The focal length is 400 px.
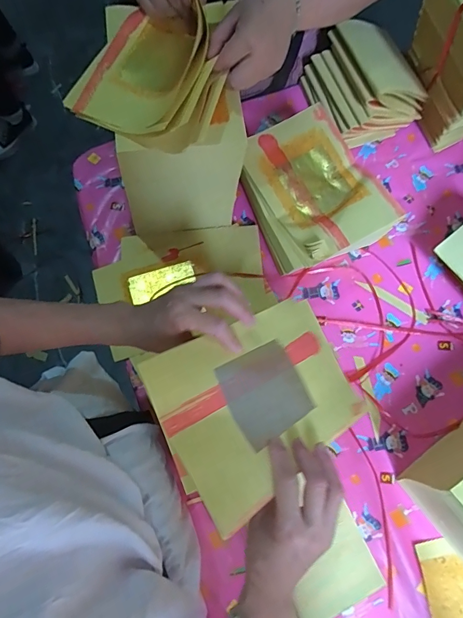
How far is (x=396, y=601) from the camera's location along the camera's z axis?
538 millimetres

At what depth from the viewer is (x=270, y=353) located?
0.448 meters

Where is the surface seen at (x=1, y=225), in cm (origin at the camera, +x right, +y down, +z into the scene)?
(-86.6, -31.4, 150.6)

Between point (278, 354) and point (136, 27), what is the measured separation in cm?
46.3

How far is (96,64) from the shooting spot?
0.505m

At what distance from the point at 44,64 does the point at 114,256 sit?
139.6 cm

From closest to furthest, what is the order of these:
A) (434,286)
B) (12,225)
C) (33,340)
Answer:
(33,340) → (434,286) → (12,225)

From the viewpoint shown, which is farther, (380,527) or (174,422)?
(380,527)

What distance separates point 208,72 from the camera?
18.48 inches

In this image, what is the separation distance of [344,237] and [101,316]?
346mm

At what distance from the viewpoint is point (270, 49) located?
1.512ft

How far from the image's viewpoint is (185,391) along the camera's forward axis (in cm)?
37.0

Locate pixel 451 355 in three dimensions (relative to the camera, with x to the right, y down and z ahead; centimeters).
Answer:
(34.4, 7.3, 62.5)

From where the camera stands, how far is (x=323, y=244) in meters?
0.549

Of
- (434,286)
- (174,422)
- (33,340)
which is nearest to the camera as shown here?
(174,422)

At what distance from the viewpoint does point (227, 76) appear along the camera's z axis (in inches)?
18.51

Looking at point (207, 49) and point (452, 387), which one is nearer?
point (207, 49)

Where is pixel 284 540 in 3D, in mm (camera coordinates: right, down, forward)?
(45, 197, 340)

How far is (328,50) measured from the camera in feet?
2.220

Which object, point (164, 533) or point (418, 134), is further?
point (418, 134)

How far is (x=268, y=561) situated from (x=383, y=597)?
31.1 cm

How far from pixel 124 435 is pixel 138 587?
16.0 cm

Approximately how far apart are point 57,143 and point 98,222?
113.1cm
